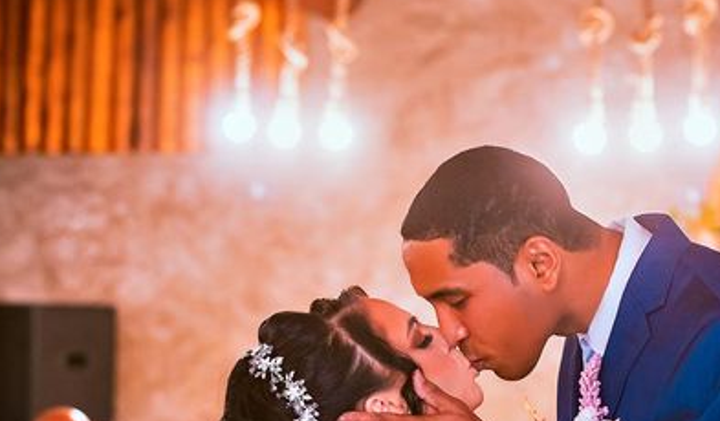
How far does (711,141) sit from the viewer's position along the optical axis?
7.23 metres

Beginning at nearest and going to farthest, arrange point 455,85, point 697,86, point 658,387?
point 658,387 → point 697,86 → point 455,85

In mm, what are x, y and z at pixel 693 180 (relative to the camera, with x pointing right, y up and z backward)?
(1436, 132, -7269)

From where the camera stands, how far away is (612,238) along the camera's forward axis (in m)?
2.70

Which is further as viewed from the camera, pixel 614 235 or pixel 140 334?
pixel 140 334

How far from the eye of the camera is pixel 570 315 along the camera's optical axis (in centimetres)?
265

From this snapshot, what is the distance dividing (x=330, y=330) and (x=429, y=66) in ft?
15.9

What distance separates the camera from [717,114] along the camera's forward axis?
7.28m

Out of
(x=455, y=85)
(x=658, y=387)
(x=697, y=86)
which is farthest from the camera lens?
(x=455, y=85)

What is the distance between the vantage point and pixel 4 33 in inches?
321

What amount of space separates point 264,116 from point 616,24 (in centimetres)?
162

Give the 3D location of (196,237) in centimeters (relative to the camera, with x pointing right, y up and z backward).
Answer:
(-75, -12, -786)

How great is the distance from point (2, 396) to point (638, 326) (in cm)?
577

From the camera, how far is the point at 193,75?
25.8 ft

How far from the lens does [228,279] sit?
7.79 m

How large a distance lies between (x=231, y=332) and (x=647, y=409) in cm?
541

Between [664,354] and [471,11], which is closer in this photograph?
[664,354]

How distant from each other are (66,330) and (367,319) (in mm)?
5106

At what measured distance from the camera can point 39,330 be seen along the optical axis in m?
7.75

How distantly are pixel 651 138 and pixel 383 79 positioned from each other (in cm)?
168

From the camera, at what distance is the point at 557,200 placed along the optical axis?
2.68 metres

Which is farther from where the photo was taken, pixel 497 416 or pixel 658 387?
pixel 497 416

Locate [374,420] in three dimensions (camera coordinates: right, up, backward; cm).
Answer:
(2, -34, -273)
